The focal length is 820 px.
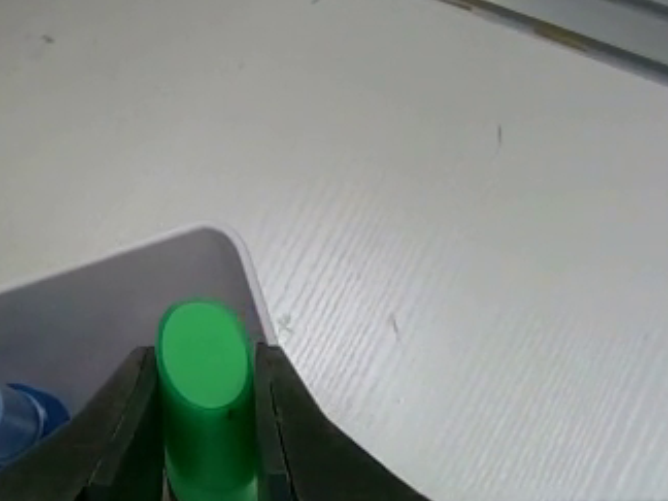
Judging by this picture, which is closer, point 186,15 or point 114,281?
point 114,281

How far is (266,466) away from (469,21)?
30.8 centimetres

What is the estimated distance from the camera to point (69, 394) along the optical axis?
0.203 meters

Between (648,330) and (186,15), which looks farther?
(186,15)

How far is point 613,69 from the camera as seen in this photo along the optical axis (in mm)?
353

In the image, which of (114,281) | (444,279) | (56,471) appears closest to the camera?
(56,471)

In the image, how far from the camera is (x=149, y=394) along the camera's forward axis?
4.53 inches

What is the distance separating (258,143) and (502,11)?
12.6cm

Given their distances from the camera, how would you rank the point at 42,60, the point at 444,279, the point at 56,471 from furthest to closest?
the point at 42,60
the point at 444,279
the point at 56,471

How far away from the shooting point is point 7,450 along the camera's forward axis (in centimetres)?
18.3

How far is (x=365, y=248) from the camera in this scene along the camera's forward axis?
0.327 metres

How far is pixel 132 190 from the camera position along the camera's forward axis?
0.341 metres

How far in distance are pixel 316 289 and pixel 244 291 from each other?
0.133 metres

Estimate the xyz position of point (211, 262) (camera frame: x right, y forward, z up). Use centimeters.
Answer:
(-2.9, 19.0, -0.3)

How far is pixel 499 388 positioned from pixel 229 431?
0.655 feet

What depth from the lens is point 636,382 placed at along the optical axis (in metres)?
0.305

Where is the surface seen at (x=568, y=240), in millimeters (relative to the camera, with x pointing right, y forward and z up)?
(89, 326, 4)

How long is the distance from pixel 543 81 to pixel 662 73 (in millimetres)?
52

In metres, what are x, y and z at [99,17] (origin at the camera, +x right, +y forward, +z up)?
(-0.110, 0.375, 0.110)

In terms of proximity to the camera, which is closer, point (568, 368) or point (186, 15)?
point (568, 368)

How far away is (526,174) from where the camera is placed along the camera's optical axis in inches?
13.27

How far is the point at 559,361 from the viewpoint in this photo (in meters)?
0.308

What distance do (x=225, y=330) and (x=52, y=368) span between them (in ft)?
0.286
